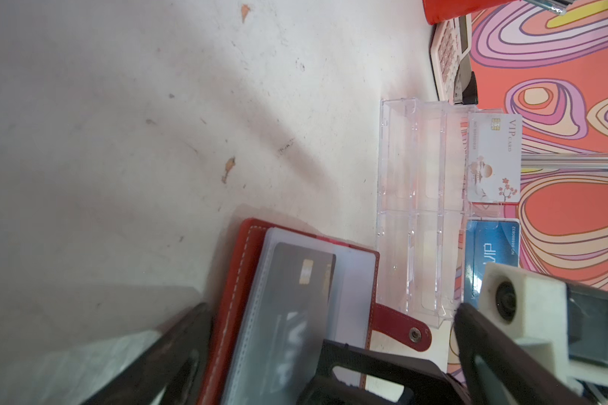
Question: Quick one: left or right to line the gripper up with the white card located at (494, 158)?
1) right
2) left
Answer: 1

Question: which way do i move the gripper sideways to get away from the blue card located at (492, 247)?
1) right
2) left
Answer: 2

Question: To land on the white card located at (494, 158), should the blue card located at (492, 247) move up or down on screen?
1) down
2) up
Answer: 2

